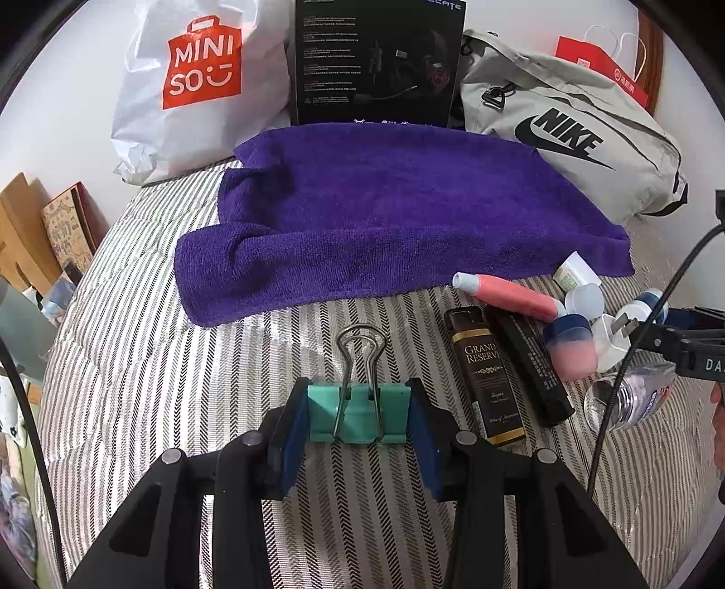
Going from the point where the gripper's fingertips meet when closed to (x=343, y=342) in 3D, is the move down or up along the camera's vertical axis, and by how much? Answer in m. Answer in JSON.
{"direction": "up", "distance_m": 0.020}

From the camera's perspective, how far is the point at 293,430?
0.269 ft

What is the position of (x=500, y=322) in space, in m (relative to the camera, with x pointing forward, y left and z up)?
(0.141, -0.079, -0.005)

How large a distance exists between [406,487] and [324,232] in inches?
4.87

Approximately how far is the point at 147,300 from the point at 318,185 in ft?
0.55

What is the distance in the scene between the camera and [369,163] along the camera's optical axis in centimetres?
25.1

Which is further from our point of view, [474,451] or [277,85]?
[277,85]

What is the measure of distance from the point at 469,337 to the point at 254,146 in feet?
0.82

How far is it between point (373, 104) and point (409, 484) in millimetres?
391

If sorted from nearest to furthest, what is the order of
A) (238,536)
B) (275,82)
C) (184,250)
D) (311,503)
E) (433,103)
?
(238,536) → (311,503) → (184,250) → (275,82) → (433,103)

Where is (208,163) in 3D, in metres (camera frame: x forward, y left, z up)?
(0.266, 0.181, 0.183)

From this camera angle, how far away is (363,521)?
0.300 feet

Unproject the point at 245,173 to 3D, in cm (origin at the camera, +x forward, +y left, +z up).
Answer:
(16.8, 8.0, 10.0)

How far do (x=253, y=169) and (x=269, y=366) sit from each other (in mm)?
141

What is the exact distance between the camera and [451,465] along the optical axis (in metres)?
0.07

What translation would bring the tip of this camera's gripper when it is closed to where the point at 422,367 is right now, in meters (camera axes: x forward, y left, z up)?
(0.004, -0.033, 0.009)

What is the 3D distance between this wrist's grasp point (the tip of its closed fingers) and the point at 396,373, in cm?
2.0

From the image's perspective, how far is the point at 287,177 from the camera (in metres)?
0.22

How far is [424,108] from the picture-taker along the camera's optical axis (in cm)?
29.4

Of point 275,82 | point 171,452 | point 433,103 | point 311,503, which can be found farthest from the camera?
point 433,103

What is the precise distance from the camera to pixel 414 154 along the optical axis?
271mm

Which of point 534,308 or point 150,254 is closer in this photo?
point 534,308

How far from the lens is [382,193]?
21.7 cm

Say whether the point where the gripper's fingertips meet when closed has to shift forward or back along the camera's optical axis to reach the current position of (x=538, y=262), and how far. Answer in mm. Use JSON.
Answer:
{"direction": "forward", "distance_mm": 30}

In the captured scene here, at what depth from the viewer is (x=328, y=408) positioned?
108mm

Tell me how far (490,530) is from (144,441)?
0.15 metres

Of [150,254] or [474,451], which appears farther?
[150,254]
